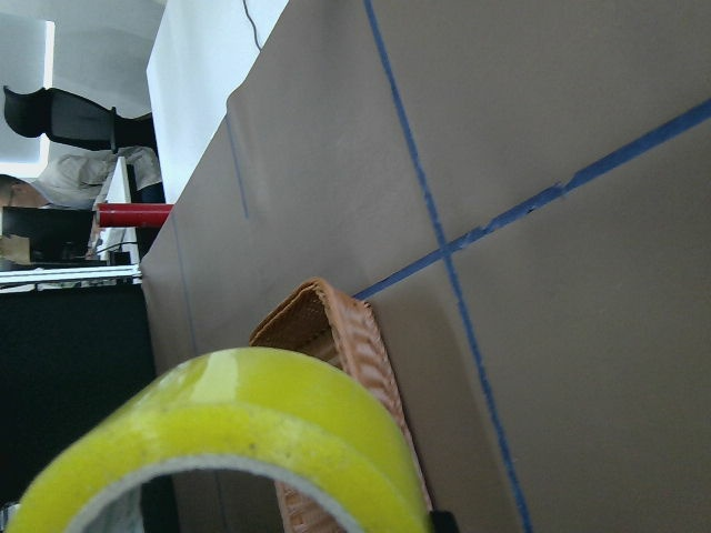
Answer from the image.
**Is it the spot at pixel (x=516, y=108) or the spot at pixel (x=217, y=288) that's farther from the camera?
(1) the spot at pixel (x=516, y=108)
(2) the spot at pixel (x=217, y=288)**
(2)

**Depth of the spot at pixel (x=7, y=291) minus depth of the spot at pixel (x=634, y=268)?
(1) 212 millimeters
(2) 1003 millimeters
(3) 461 millimeters
(4) 97 millimeters**
(2)

**The spot at pixel (x=484, y=88) further away than the spot at pixel (x=192, y=436)?
(1) Yes
(2) No**
(1)

**How far into the scene is the spot at pixel (x=152, y=295), counting from the camera?
(1) 2684 millimeters
(2) 1417 millimeters
(3) 5082 millimeters**
(2)

